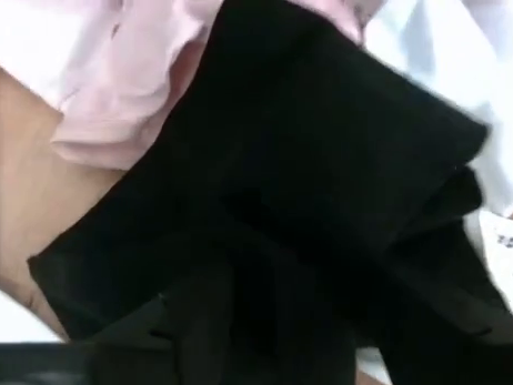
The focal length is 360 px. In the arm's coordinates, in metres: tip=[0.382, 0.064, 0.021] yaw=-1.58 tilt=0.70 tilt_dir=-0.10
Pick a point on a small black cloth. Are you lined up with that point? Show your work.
Small black cloth: pixel (293, 144)
Spot straight below the gripper: (302, 262)
Offset right in the image ≈ -0.006 m
Offset up in the image ≈ 0.028 m
Image right, in the arm's axes = (cos(yaw), sin(yaw)) = (cos(-1.58), sin(-1.58)) = (-0.009, -1.000)
Image up, in the arm's axes = (-sin(yaw), cos(yaw)) = (1.000, -0.009)
Move = offset right × image right + offset up × image up = -0.006 × (-0.009, -1.000) + 0.028 × (1.000, -0.009) = (0.028, 0.006) m
New position = tip + move = (0.382, 0.064) + (0.028, 0.006) = (0.410, 0.070) m
Length of the move = √(0.028² + 0.006²) = 0.029 m
Lined up (within 0.02 m)? 0.029 ≥ 0.02, so no
